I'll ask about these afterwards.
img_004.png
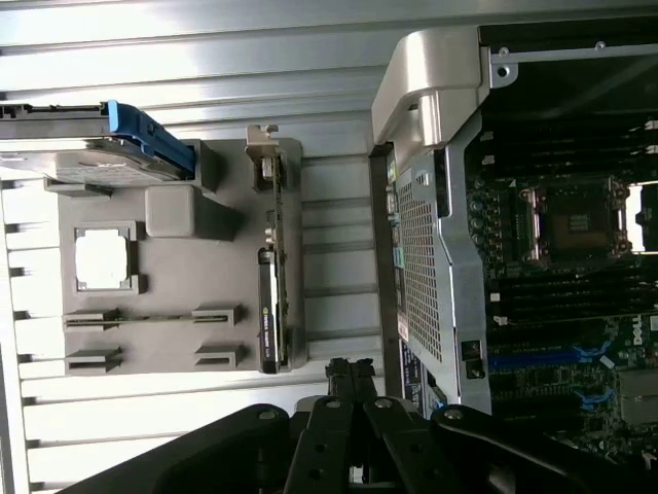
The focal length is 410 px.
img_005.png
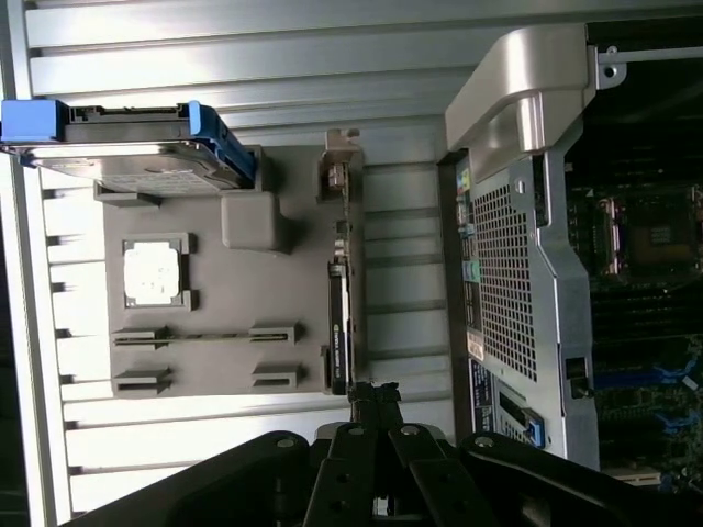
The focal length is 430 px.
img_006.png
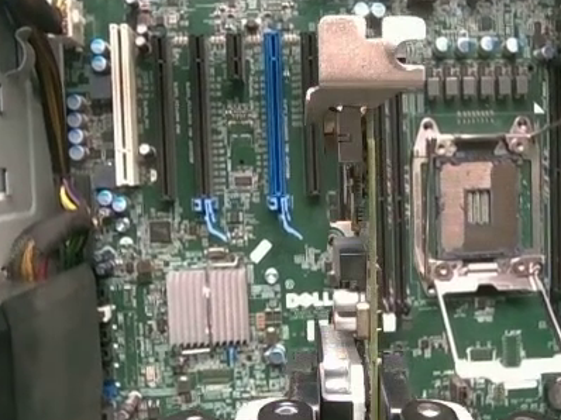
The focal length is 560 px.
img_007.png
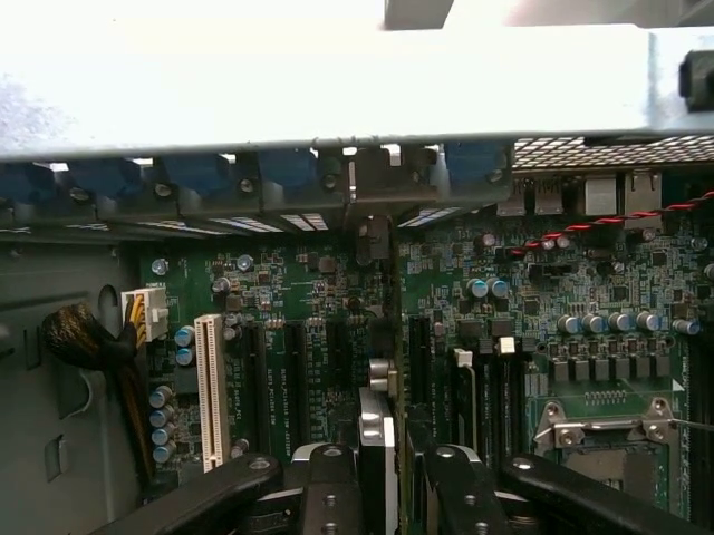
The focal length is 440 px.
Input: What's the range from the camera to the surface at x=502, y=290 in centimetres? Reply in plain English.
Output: That's 22 centimetres.
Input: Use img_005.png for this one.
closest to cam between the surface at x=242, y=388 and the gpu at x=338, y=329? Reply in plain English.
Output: The nearer one is the gpu at x=338, y=329.
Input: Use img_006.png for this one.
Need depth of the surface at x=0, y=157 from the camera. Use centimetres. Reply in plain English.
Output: Roughly 26 centimetres.
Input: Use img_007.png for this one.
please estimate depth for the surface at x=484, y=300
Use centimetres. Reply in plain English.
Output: The camera is 22 centimetres from the surface at x=484, y=300.
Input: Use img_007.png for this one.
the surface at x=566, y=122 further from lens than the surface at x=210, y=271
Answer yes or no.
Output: no
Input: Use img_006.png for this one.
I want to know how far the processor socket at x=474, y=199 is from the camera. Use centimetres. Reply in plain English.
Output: Its depth is about 32 centimetres.
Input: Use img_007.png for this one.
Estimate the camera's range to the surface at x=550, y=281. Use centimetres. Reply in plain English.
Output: Looks like 22 centimetres.
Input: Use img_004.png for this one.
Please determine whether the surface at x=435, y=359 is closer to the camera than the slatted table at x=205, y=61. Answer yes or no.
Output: yes
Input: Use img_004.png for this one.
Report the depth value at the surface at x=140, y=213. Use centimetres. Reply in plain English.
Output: 36 centimetres or so.
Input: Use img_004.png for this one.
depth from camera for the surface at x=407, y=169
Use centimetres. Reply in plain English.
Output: Depth: 28 centimetres.
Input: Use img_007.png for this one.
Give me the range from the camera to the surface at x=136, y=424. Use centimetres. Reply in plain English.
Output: 21 centimetres, roughly.
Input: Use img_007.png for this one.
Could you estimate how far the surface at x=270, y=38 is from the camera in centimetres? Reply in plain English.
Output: That's 7 centimetres.
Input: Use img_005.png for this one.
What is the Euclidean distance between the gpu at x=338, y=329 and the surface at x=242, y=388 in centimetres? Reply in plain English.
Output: Around 13 centimetres.
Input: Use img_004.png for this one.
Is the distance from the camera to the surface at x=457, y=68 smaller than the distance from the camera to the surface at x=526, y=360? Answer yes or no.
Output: yes
